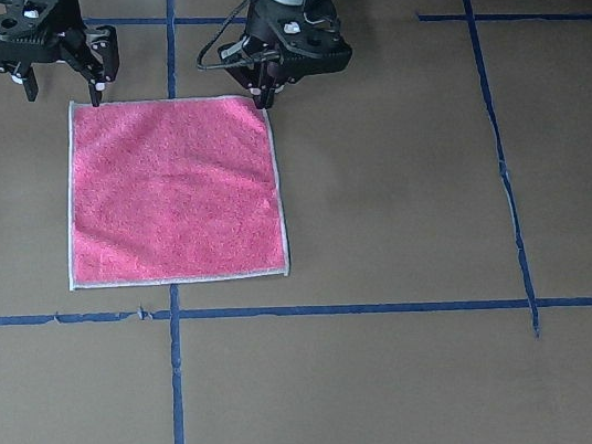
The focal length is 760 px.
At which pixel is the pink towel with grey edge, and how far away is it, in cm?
(179, 190), 89.0 cm
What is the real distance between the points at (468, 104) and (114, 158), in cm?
44.9
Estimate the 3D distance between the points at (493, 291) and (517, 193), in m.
0.14
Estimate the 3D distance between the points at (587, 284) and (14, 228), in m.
0.66
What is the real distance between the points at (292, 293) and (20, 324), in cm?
29.8
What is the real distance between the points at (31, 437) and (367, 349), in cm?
36.5
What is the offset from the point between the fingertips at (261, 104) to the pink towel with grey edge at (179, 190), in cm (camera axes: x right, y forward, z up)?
-9.8, -5.2, -10.9
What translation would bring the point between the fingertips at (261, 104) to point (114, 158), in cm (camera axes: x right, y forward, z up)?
-17.6, -4.0, -7.0
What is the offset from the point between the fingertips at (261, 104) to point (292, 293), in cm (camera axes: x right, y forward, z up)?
3.0, -9.2, -22.5
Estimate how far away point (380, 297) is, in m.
0.85
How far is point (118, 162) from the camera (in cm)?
90.4
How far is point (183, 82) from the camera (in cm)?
96.1
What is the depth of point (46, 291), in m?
0.84
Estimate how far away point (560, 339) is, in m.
0.84
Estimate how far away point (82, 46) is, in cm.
82.0
